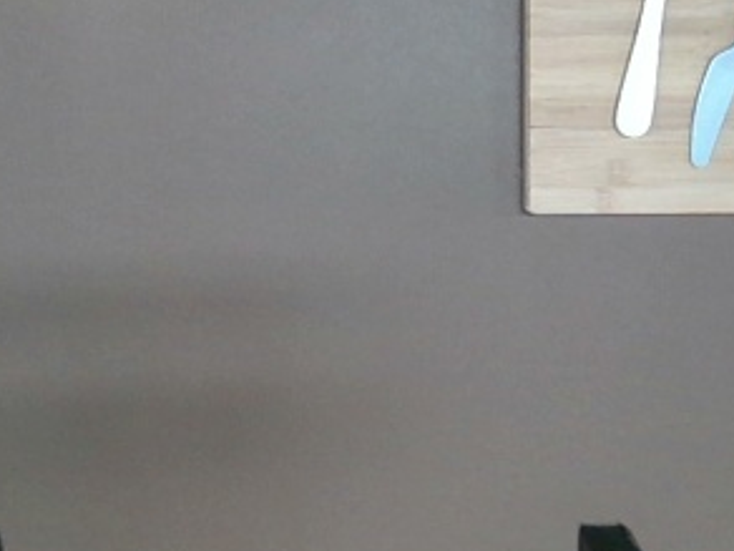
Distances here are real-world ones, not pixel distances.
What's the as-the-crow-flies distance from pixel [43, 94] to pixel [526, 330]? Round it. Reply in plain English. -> Approximately 0.35 m.
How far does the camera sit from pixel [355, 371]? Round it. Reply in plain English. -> Roughly 0.64 m from the viewpoint.
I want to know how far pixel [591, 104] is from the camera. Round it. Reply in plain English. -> About 0.61 m from the camera.
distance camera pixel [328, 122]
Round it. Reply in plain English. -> Roughly 0.62 m from the viewpoint.
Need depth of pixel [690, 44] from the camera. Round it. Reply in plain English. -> Looks like 0.61 m.
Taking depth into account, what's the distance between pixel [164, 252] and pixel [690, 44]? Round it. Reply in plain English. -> Somewhere around 0.36 m.
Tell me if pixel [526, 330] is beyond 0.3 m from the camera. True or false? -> True.
